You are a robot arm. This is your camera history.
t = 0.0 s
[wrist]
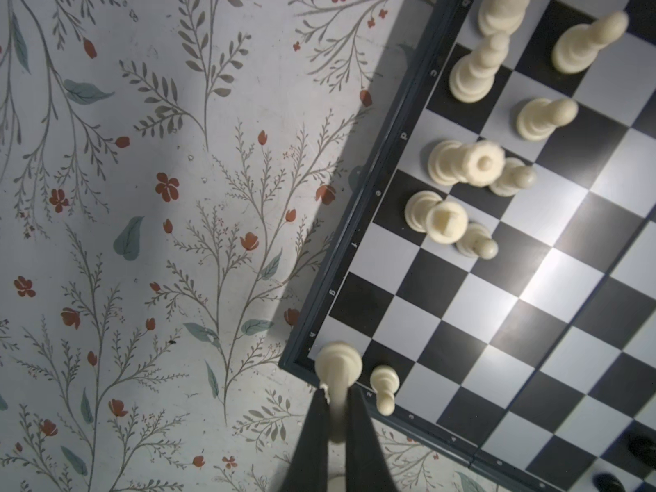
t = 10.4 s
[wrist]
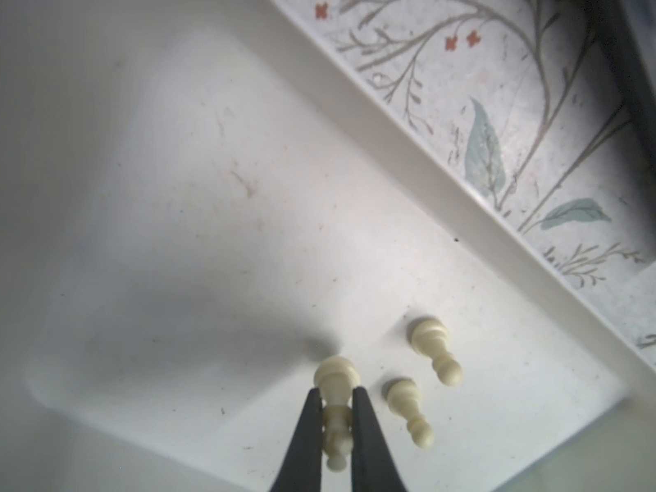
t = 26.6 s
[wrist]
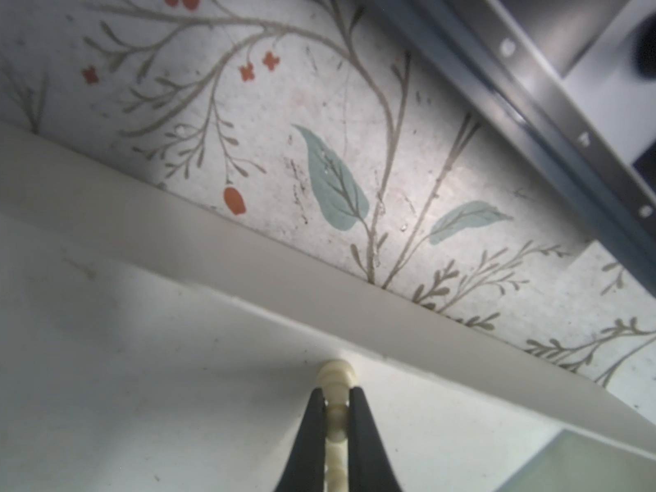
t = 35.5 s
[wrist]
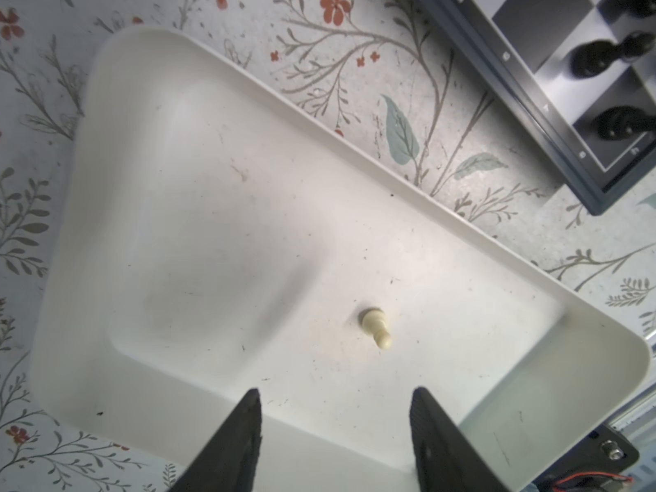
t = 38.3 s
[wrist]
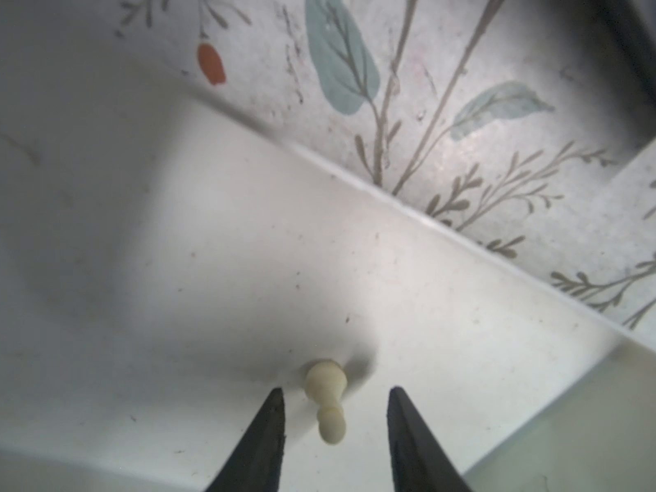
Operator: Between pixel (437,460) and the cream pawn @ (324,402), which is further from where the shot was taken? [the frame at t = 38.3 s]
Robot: The cream pawn @ (324,402).
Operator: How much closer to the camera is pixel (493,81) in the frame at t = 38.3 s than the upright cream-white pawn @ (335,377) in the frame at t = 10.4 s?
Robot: 3 cm.
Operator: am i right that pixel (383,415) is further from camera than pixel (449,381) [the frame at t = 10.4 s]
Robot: Yes.
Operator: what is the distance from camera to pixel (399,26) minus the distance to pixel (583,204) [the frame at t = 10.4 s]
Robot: -2 cm.
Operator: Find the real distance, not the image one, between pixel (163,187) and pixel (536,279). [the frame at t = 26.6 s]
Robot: 13 cm.
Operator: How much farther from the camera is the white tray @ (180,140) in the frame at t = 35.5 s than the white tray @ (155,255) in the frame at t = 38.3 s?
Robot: 5 cm.
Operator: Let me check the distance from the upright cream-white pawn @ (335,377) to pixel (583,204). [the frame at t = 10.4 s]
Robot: 11 cm.
